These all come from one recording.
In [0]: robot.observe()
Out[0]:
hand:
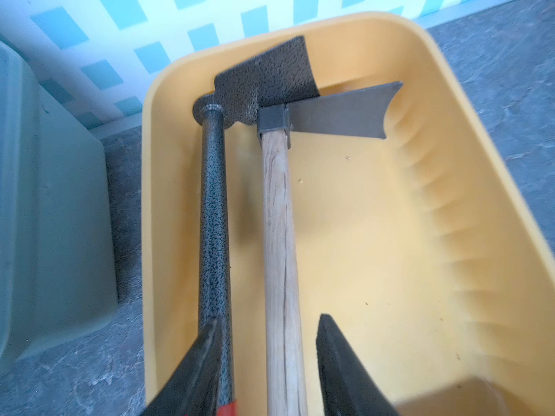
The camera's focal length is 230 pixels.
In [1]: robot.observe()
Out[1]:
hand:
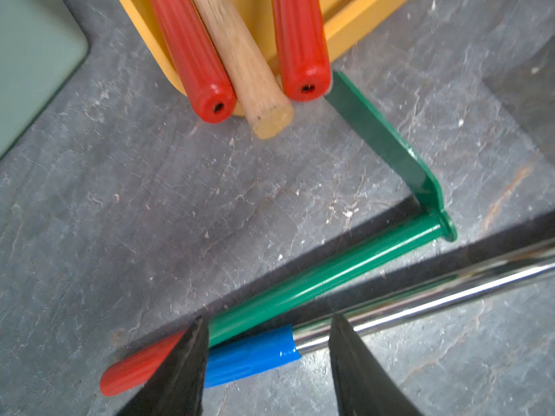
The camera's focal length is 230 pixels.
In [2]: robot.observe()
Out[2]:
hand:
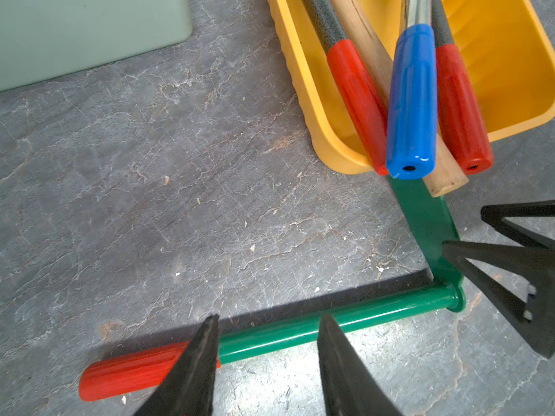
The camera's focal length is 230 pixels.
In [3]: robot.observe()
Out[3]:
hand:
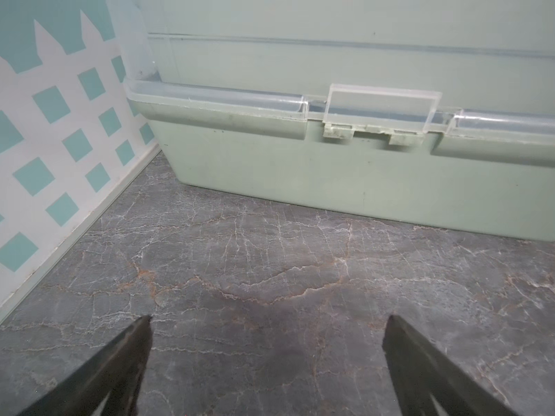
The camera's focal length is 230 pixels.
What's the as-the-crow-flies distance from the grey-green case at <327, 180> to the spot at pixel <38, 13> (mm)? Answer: ~328 millimetres.
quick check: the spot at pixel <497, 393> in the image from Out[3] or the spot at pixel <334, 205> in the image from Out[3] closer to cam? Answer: The spot at pixel <497, 393> in the image from Out[3].
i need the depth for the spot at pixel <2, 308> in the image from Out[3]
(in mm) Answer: ~185 millimetres.
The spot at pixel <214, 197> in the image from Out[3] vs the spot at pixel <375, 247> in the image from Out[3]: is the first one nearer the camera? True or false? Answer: False.
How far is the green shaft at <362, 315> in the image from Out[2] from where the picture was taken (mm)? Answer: ~219 millimetres.
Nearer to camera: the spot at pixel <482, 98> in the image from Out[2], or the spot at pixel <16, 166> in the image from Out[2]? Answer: The spot at pixel <16, 166> in the image from Out[2].
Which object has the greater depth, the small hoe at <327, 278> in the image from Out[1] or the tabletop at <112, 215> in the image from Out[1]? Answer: The tabletop.
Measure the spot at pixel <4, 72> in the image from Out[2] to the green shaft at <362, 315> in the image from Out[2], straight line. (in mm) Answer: ~396 millimetres.
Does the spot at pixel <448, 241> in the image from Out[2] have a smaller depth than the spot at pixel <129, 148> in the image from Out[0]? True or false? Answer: True.
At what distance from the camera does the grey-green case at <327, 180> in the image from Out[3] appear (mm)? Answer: ~217 millimetres.
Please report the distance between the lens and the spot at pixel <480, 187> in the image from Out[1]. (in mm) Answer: ~193 millimetres.
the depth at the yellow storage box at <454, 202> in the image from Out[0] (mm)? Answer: ~204 millimetres.
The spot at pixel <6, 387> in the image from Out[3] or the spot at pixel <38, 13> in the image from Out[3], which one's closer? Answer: The spot at pixel <6, 387> in the image from Out[3].
